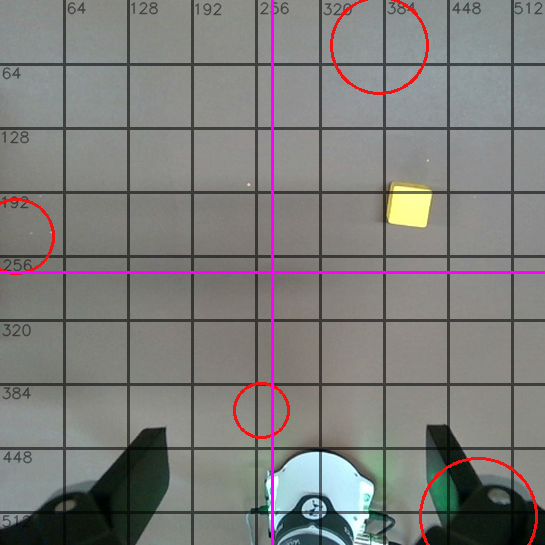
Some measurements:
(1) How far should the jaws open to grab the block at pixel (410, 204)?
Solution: Probably around 0.055 meters.
